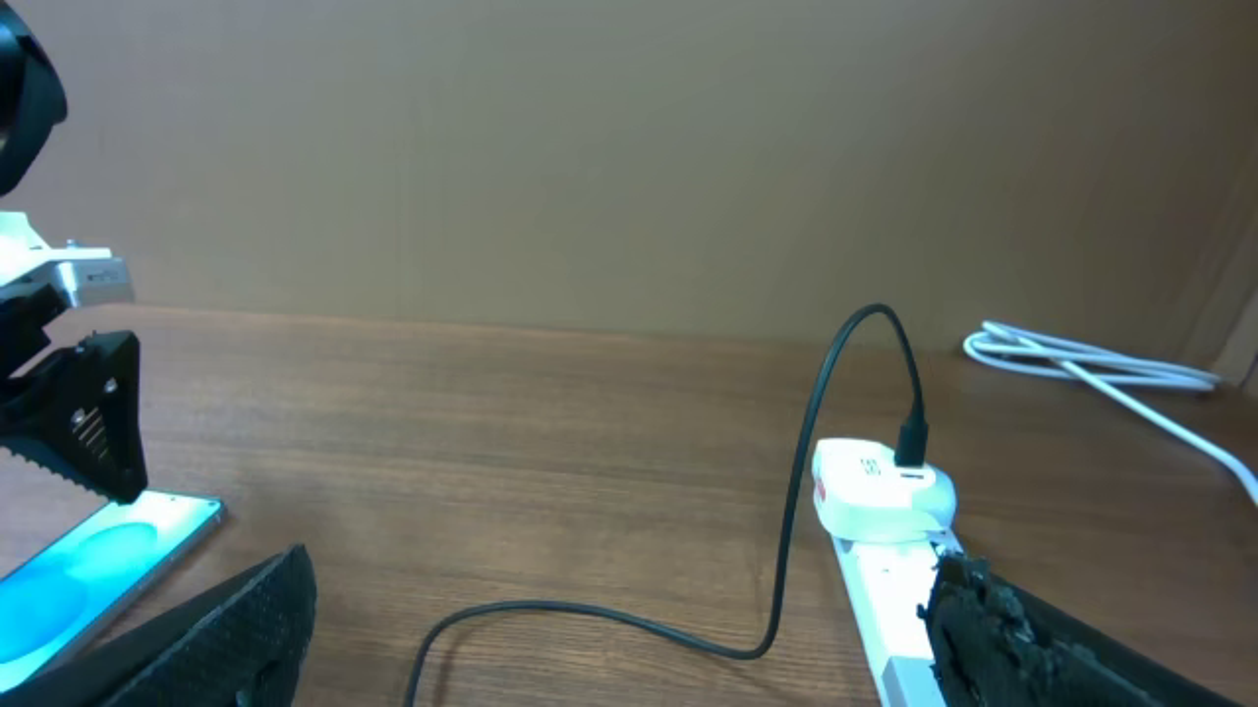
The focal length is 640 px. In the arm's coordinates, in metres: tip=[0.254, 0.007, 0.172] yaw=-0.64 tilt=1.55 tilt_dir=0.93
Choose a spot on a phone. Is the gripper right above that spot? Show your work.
Phone: pixel (93, 570)
Going straight down, the gripper lands: below the image
Gap right in the image ~ -0.264 m
Gap up in the image ~ 0.172 m
Image right, in the arm's axes = (cos(yaw), sin(yaw)) = (cos(-0.64), sin(-0.64)) = (0.802, -0.597)
Image up, in the arm's axes = (-sin(yaw), cos(yaw)) = (0.597, 0.802)
Move = gap right * image right + gap up * image up = -0.264 * (0.802, -0.597) + 0.172 * (0.597, 0.802) = (-0.109, 0.296) m
New position = tip + move = (0.254, 0.007) + (-0.109, 0.296) = (0.145, 0.303) m
Length of the move = sqrt((-0.109)**2 + 0.296**2) = 0.315 m
Lined up (within 0.02 m)? 0.315 >= 0.02, so no
